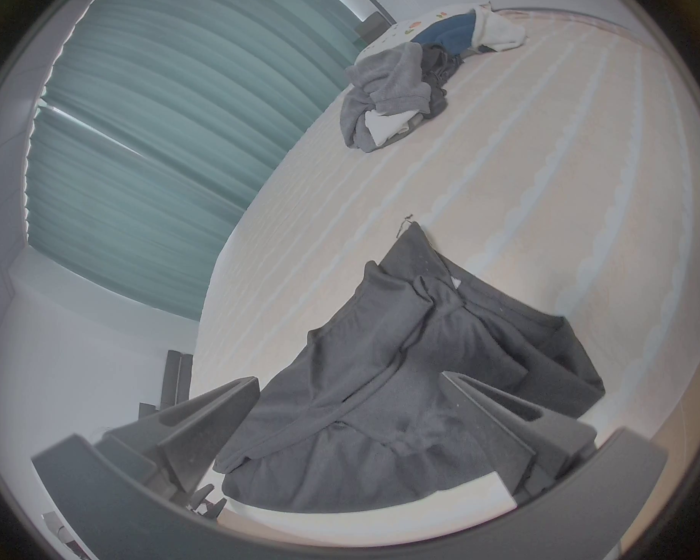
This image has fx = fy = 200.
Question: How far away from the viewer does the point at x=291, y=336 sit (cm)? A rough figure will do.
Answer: 29 cm.

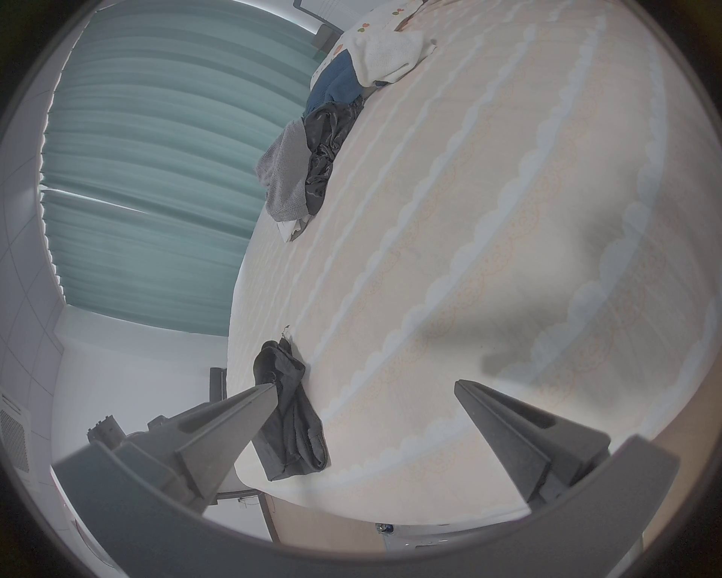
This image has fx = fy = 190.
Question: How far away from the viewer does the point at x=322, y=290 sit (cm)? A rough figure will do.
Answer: 27 cm.

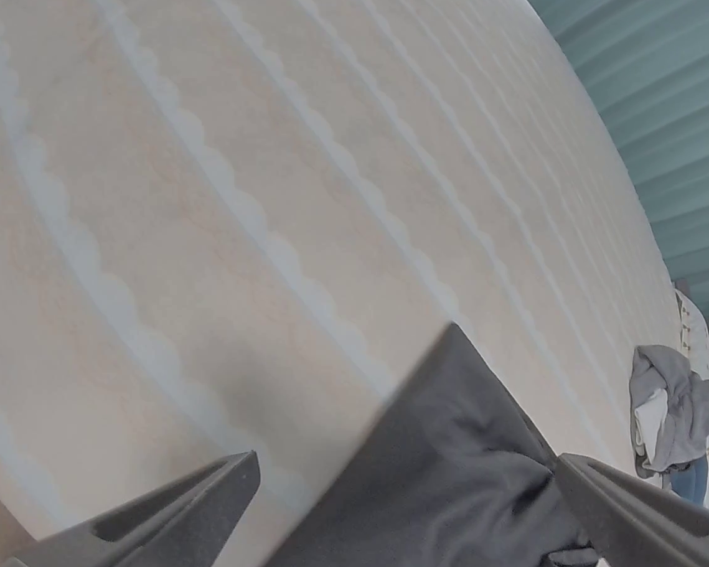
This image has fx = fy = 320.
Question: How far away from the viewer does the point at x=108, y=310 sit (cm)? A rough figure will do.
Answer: 12 cm.

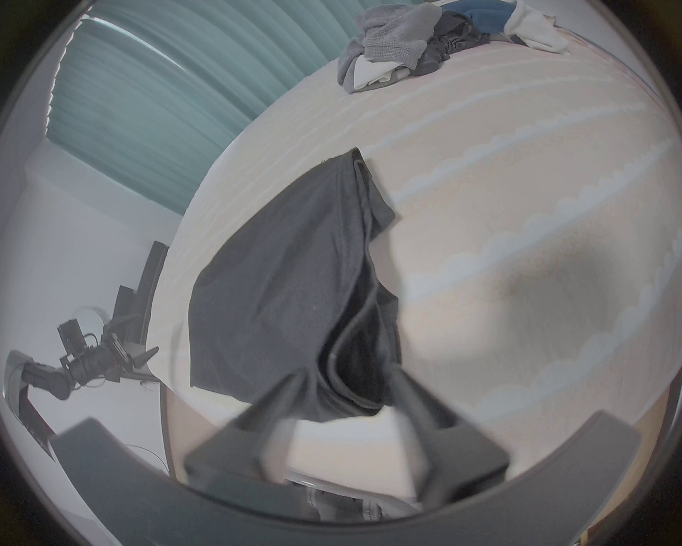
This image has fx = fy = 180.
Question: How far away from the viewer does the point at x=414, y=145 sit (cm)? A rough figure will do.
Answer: 14 cm.

